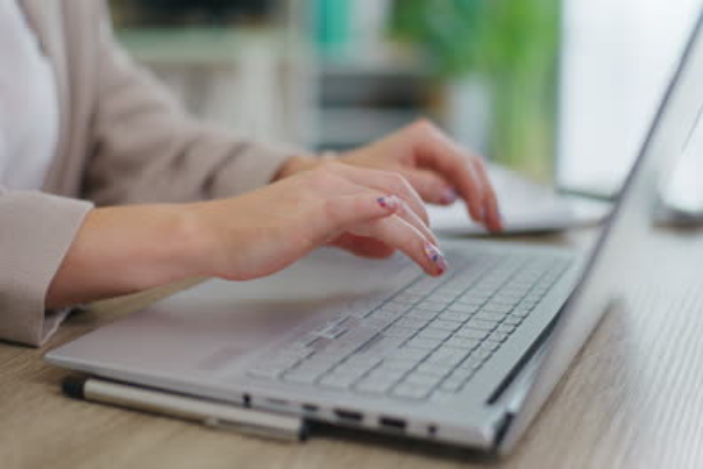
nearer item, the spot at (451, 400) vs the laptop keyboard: The spot at (451, 400).
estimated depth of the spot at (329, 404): 61.6 cm.
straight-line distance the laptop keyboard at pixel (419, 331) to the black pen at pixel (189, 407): 15.1 cm.
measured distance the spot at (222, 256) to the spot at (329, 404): 16.4 cm.
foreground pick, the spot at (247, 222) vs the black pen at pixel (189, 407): The black pen at pixel (189, 407).
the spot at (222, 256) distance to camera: 74.9 cm.
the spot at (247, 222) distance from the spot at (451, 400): 19.6 cm.
